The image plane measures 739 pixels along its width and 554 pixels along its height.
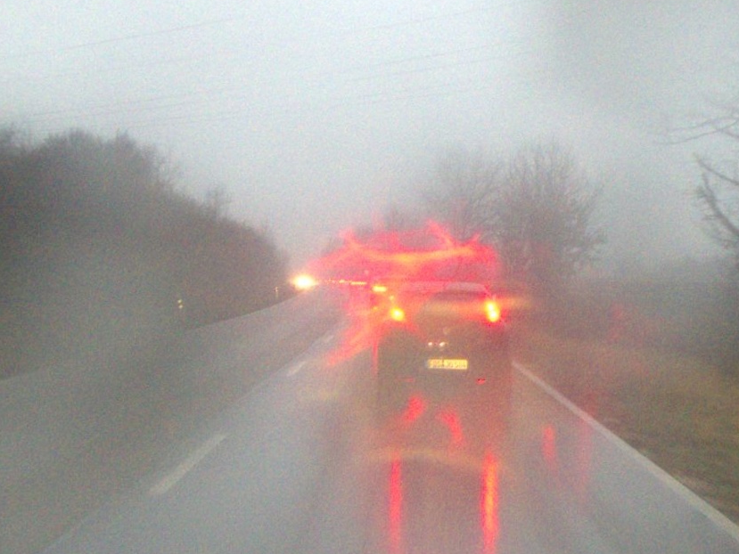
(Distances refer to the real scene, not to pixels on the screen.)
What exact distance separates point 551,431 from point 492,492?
953mm

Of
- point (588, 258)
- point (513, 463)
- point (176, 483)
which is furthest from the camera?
point (588, 258)

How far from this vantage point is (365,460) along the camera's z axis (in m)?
16.5

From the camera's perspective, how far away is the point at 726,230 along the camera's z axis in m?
35.1

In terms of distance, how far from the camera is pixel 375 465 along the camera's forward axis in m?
16.5

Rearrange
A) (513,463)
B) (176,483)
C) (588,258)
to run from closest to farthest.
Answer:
(176,483)
(513,463)
(588,258)

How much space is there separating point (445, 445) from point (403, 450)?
1.61 feet

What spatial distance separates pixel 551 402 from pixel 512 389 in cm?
50

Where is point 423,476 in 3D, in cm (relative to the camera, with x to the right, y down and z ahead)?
(63, 218, 1649)

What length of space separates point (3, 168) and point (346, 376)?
1143 inches

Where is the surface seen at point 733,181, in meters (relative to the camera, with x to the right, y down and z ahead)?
(9.16, -2.31, 35.85)

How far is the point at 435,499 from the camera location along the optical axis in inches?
649

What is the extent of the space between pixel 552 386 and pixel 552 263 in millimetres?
49962

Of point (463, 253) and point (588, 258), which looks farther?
point (588, 258)

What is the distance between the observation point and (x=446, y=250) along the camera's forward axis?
1659 cm

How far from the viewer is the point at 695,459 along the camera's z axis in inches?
487

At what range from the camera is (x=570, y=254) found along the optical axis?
6607 cm

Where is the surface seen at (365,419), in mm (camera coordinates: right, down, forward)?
(-35, 1553, 16498)

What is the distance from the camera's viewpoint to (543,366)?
1645 centimetres

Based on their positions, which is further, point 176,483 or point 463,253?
point 463,253

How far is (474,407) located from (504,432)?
442mm

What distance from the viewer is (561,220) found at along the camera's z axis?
66.1 metres
